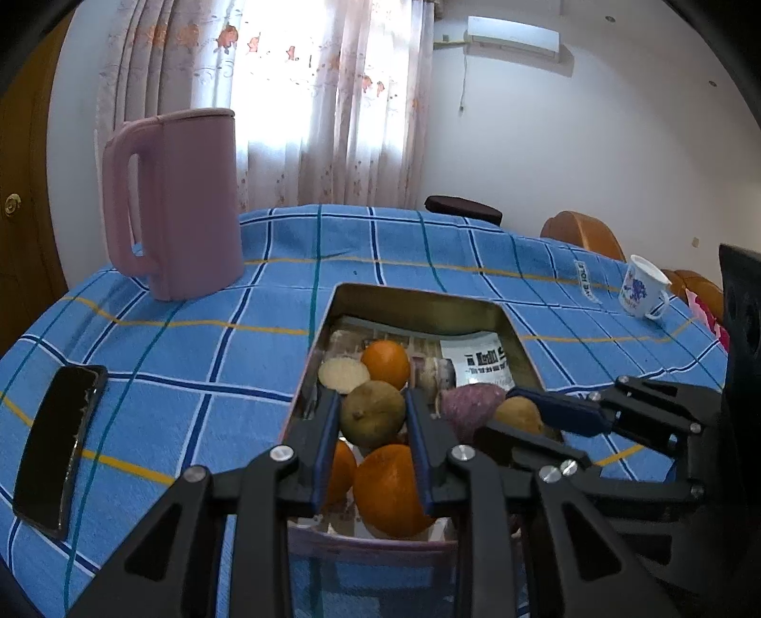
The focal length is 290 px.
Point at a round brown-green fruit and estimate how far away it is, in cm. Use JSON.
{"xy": [372, 420], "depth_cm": 10.3}
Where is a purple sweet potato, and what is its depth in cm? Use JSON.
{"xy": [469, 404], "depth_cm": 14.3}
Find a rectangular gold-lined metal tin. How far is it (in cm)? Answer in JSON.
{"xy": [421, 297], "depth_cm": 24.6}
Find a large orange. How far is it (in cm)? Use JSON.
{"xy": [388, 490], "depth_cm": 10.7}
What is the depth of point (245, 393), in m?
0.186
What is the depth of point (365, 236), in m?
0.399
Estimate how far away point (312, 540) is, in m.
0.085
